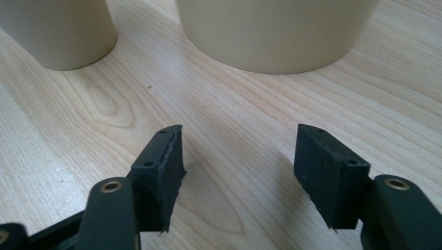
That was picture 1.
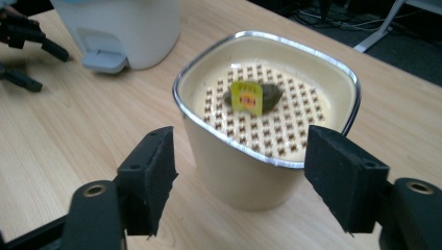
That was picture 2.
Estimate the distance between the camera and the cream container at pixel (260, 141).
189 millimeters
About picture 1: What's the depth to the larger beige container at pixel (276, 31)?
116 millimeters
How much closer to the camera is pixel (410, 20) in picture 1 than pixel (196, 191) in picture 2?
99 millimeters
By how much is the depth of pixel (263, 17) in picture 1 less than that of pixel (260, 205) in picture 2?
131 millimeters
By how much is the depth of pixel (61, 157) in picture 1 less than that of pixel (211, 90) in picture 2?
111 millimeters
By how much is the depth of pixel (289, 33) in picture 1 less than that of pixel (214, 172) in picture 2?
101 millimeters
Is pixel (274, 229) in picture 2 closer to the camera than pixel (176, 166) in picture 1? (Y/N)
N
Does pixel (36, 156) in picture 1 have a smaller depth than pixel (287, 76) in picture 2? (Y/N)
Y
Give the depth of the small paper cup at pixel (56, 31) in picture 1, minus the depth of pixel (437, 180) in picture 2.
-168 millimeters
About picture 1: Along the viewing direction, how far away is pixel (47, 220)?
96 millimeters
